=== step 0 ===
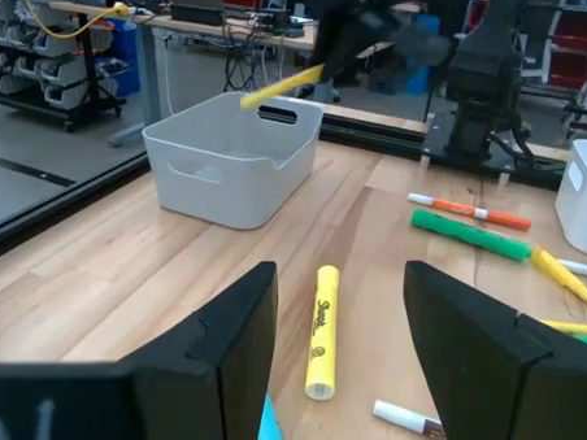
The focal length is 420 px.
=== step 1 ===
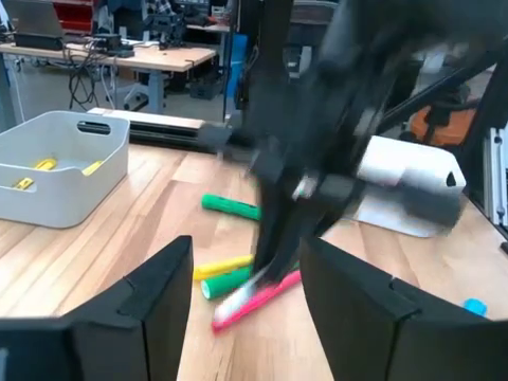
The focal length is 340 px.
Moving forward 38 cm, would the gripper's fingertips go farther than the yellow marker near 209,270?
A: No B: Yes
B

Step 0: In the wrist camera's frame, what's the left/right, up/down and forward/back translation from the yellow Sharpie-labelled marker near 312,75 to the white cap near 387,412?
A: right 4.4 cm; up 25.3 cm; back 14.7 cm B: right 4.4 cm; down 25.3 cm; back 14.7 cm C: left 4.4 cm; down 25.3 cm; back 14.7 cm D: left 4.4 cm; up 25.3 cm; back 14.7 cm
B

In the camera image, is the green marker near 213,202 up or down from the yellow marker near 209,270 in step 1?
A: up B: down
A

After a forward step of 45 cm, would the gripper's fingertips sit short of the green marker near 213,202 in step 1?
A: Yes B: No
B

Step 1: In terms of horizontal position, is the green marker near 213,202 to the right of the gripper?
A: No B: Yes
A

